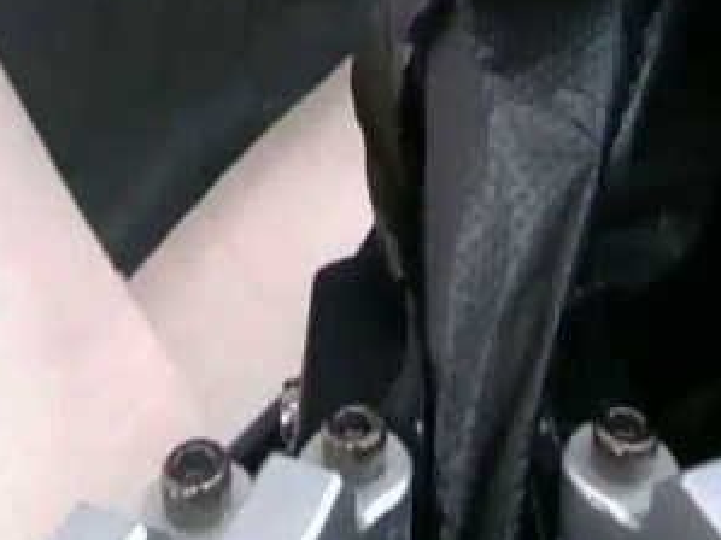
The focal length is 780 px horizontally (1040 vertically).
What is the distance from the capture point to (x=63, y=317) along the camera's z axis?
0.360 m

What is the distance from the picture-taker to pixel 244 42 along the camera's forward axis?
32.9cm

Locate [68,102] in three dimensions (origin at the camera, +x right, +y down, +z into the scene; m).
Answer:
(-0.109, -0.047, 0.293)

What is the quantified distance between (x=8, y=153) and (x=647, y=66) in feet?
0.920

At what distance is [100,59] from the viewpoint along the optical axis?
11.62 inches

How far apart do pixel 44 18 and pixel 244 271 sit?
0.163 meters

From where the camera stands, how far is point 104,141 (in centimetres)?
30.7

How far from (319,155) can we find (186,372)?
111 mm

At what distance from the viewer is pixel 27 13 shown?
27.5 centimetres

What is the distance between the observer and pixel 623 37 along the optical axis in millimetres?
103

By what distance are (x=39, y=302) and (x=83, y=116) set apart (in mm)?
83

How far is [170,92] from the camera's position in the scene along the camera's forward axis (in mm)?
316

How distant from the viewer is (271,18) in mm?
333

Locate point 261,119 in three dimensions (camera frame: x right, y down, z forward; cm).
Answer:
(-4.4, -5.1, 34.8)

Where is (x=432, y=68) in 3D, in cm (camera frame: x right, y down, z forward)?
(1.0, -2.1, 10.9)

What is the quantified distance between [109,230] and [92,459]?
122 millimetres

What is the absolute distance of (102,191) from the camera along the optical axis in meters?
0.312
